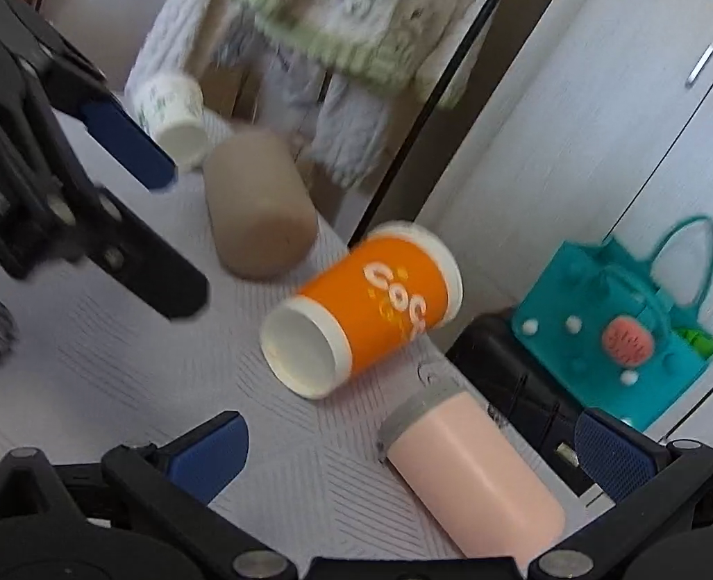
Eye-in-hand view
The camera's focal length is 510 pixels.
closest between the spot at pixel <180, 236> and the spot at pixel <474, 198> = The spot at pixel <180, 236>.
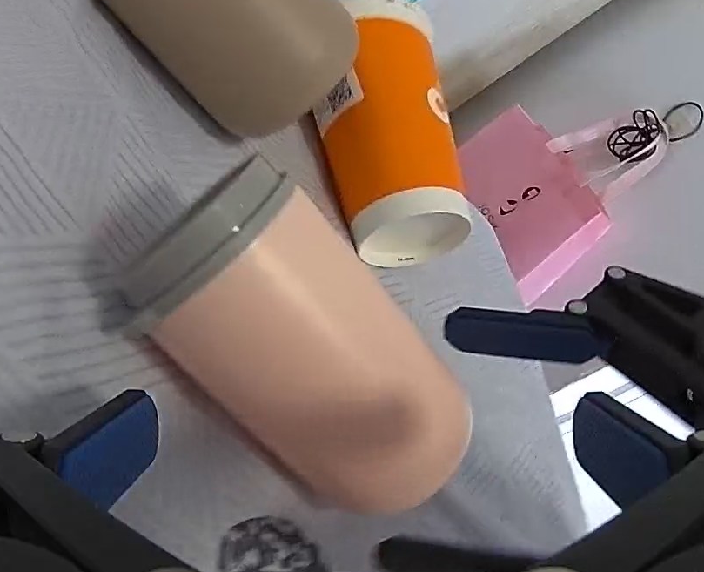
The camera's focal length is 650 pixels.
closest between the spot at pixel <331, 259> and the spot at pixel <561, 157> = The spot at pixel <331, 259>.
